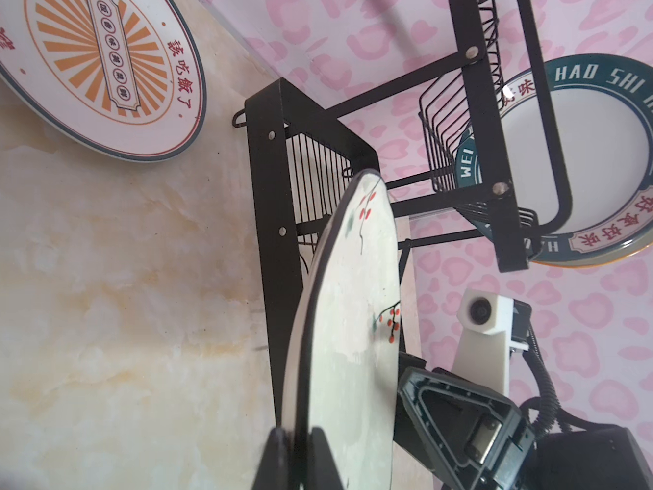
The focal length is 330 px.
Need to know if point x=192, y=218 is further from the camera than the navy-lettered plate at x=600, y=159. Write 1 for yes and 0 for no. 0
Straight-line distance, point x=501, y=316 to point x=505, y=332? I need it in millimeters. 11 mm.
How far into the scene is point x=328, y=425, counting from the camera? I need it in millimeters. 121 mm.
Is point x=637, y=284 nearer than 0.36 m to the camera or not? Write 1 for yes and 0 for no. 0
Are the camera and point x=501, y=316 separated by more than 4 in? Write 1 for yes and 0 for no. 1
